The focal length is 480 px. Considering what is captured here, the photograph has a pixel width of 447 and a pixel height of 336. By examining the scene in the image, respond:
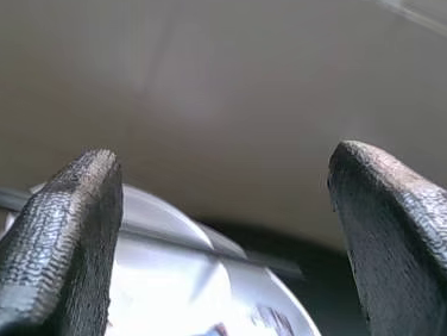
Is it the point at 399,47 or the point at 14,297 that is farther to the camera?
the point at 399,47

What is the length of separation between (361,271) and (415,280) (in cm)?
2.1

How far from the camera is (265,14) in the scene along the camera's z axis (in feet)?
1.381

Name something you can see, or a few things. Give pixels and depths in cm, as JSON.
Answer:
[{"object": "chopsticks", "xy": [160, 237], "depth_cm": 30.6}]

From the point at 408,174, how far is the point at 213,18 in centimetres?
35.8

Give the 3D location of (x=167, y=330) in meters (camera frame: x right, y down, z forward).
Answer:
(-0.034, 0.096, 0.289)

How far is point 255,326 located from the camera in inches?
13.84

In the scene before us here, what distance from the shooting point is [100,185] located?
8.1 centimetres

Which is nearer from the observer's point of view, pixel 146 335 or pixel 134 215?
pixel 146 335

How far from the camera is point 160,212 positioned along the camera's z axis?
0.345 metres

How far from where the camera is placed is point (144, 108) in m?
0.444

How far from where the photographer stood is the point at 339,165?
101 millimetres

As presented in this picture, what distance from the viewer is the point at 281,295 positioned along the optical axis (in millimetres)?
357

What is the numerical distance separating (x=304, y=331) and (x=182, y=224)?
0.109m

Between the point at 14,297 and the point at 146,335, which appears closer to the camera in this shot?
the point at 14,297

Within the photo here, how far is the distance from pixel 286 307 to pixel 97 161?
286 mm

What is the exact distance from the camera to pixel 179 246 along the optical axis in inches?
12.31

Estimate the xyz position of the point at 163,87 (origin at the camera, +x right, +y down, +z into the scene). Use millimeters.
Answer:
(-56, -74, 437)
